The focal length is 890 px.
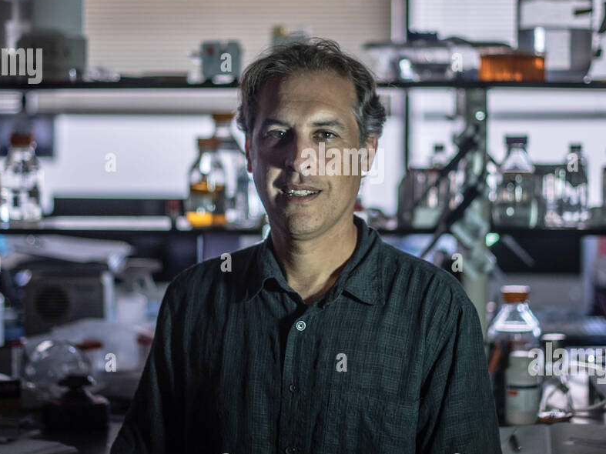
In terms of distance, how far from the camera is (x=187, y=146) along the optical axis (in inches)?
162

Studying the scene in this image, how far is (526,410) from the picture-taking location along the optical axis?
1.90 m

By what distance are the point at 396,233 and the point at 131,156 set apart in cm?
232

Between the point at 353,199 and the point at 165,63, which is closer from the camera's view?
the point at 353,199

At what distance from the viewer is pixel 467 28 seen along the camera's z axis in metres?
3.71

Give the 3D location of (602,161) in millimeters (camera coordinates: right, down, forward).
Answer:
(1285, -282, 3756)

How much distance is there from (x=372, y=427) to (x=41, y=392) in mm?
952

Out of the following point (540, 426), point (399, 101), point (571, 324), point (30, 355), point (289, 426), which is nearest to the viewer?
point (289, 426)

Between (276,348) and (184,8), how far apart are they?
264 centimetres

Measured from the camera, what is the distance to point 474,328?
148 cm

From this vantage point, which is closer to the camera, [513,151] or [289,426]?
[289,426]

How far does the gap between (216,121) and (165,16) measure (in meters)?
1.83

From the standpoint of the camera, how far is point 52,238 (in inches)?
121

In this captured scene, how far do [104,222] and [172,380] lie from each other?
0.77 m

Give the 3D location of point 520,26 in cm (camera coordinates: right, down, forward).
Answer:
(51, -47, 207)

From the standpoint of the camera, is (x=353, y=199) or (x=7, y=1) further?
(x=7, y=1)

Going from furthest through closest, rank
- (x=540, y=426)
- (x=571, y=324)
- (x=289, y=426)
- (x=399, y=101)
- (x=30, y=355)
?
1. (x=399, y=101)
2. (x=571, y=324)
3. (x=30, y=355)
4. (x=540, y=426)
5. (x=289, y=426)

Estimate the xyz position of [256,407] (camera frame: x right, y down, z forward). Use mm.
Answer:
(-75, 296, 1473)

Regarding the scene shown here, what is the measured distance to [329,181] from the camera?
143cm

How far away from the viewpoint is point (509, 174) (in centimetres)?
204

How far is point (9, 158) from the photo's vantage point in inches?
89.8

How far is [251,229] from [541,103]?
84.1 inches

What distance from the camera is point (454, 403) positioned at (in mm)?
1437
